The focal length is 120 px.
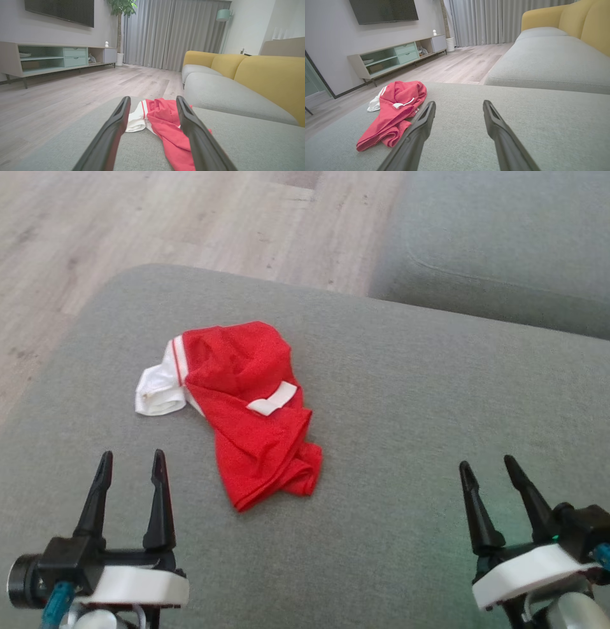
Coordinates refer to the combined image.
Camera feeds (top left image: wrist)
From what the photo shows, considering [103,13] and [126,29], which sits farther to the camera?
[126,29]

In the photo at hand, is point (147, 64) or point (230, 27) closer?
point (230, 27)

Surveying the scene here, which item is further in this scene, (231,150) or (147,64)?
(147,64)

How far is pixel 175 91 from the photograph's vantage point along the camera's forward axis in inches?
69.71

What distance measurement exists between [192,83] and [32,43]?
179.0 cm

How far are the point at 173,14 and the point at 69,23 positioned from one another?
2.612m

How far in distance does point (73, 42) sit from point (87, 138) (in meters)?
2.396

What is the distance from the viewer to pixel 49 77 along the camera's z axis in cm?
169.0

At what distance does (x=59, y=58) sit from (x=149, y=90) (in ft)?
4.477

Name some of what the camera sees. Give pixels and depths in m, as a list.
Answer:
- garment [164,118]: 0.292 m
- TV cabinet [59,57]: 1.564 m

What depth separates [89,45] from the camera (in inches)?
95.47

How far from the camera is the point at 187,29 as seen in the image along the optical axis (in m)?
3.269

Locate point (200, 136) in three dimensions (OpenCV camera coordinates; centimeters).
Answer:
(2.9, 2.8, 7.1)

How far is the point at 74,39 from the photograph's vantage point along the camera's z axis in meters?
2.062

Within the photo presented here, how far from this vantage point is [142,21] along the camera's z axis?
3449mm

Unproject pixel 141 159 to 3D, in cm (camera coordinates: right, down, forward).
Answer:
(-2.2, 13.2, 22.2)

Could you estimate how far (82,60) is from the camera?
6.270 feet

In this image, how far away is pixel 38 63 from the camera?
151.3 centimetres
